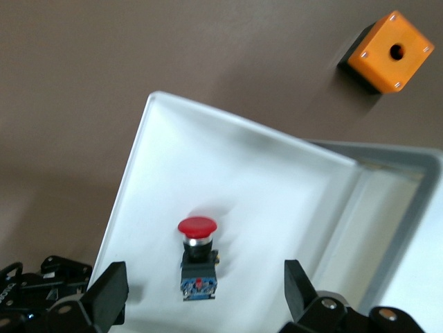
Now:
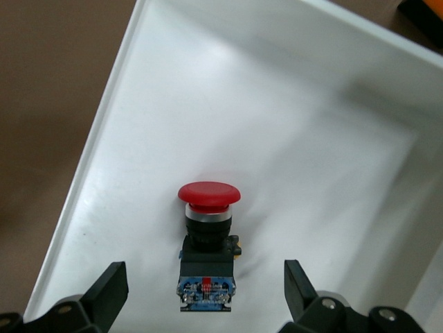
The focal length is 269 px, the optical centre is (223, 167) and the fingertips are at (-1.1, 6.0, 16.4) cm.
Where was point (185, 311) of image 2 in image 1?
[186, 300]
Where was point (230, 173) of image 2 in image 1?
[211, 209]
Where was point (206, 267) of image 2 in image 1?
[198, 272]
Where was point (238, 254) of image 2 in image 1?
[217, 263]
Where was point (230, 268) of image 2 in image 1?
[213, 271]
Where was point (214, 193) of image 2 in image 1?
[200, 227]
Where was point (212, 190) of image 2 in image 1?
[199, 224]
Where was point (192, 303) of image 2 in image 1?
[190, 295]
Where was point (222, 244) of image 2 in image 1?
[207, 257]
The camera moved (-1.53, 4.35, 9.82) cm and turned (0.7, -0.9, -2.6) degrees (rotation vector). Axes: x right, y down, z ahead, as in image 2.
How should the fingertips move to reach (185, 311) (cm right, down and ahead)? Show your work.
Match in image 1: (186, 300)
Lens distortion: small
Without the rotation = (186, 300) rotated by (-0.7, 0.9, 2.6) degrees = (184, 302)
Shift in y = 302 − 311 = -9 px, too small to triangulate
Depth by eye ≈ 17.5 cm
Right of the camera = (x − centre x) × depth / focal length = (185 − 223) × 17.5 / 269 = -2.5 cm
Down from the camera = (y − centre y) × depth / focal length = (311 − 167) × 17.5 / 269 = 9.4 cm
Offset = (right, down, depth) − fingertips = (-2.5, 9.4, 17.5) − (-1.1, 6.0, 16.4) = (-1.4, 3.4, 1.1) cm
Between the fingers? no
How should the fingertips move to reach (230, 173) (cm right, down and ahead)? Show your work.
Match in image 1: (211, 209)
Lens distortion: small
Without the rotation = (211, 209) rotated by (-0.7, 0.9, 2.6) degrees = (213, 212)
Shift in y = 212 − 173 = 39 px
Pixels from centre = 212 − 167 = 45 px
Depth = (focal length × move down − pixels from centre × move ahead) / shift = (269 × 4.35 − 45 × 9.82) / 39 = (1170.15 − 441.9) / 39 = 728.25 / 39 = 18.7 cm
Right of the camera = (x − centre x) × depth / focal length = (230 − 223) × 18.7 / 269 = 0.5 cm
Down from the camera = (y − centre y) × depth / focal length = (173 − 167) × 18.7 / 269 = 0.4 cm
Offset = (right, down, depth) − fingertips = (0.5, 0.4, 18.7) − (-1.1, 6.0, 16.4) = (1.6, -5.6, 2.3) cm
Between the fingers? no
